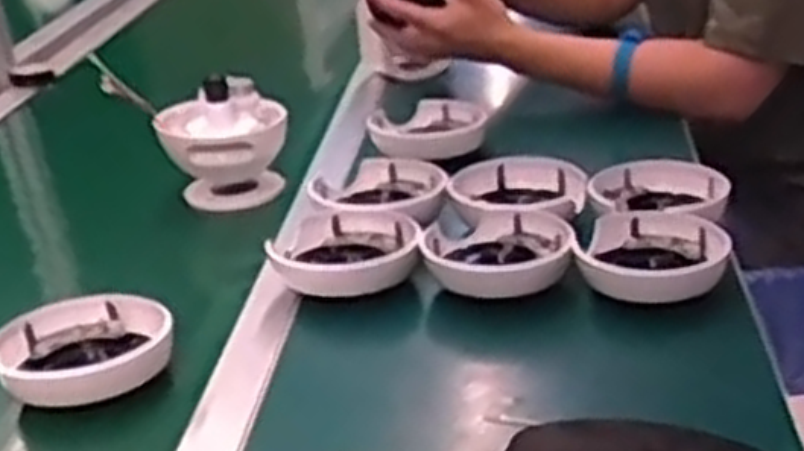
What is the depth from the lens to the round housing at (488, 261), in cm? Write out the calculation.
Opposite edges: (419, 249), (573, 249)
Physical span parallel to the image plane ≈ 12.0 cm
Span in the image = 573 - 419 = 154 px
Focal length ≈ 1150 px
Distance = focal length * physical span / span in the image = 1150 * 12.0 / 154 = 89.6 cm
